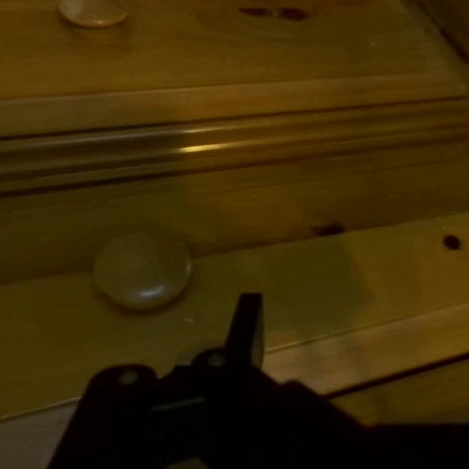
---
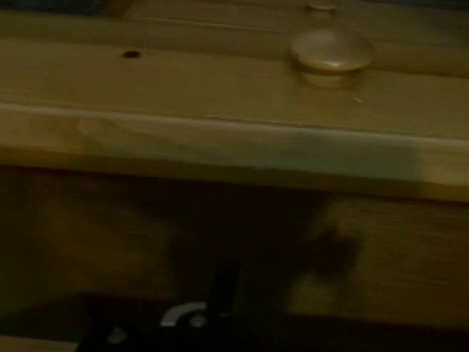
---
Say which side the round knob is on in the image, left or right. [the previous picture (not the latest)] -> left
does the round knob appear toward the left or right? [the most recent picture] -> right
